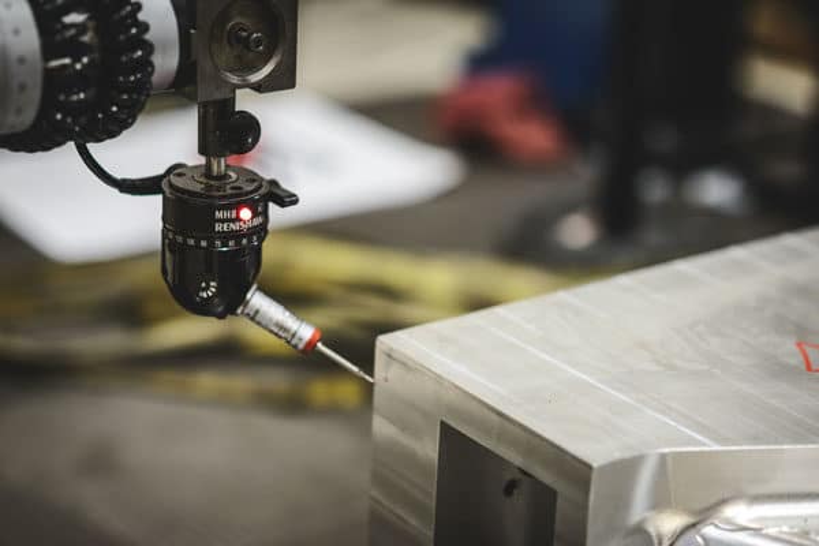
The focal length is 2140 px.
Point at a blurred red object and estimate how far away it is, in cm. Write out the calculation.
Location: (504, 118)
Edges: (441, 97), (569, 145)
Apparent size = √((569 - 441)² + (145 - 97)²) = 137 px
Actual size ≈ 15.0 cm
Distance = focal length · actual size / apparent size = 2140 · 15.0 / 137 = 234.3 cm
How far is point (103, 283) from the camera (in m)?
1.991
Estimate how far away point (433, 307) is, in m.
1.925
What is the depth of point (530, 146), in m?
2.343
